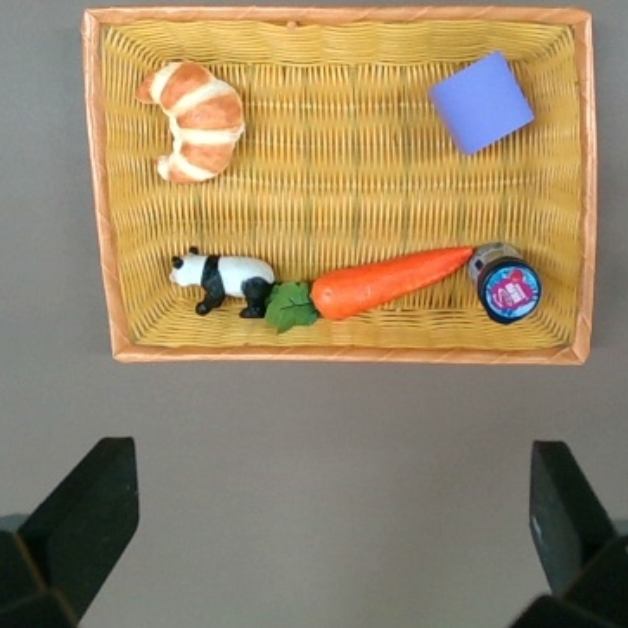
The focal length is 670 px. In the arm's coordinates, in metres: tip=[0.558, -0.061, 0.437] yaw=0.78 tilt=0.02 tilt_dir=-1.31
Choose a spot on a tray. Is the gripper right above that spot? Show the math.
Tray: pixel (336, 40)
Where the gripper would land: (369, 245)
Gap right in the picture ≈ -0.022 m
Gap up in the picture ≈ 0.172 m
Picture right, in the arm's axes = (cos(yaw), sin(yaw)) = (cos(0.78), sin(0.78)) = (0.711, 0.703)
Picture up, in the arm's axes = (-sin(yaw), cos(yaw)) = (-0.703, 0.711)
Move = gap right · picture right + gap up · picture up = -0.022 · (0.711, 0.703) + 0.172 · (-0.703, 0.711) = (-0.137, 0.107) m
Target = tip + move = (0.558, -0.061) + (-0.137, 0.107) = (0.421, 0.046) m
Distance to move = √((-0.137)² + 0.107²) = 0.174 m
Lined up (within 0.02 m)? 0.174 ≥ 0.02, so no
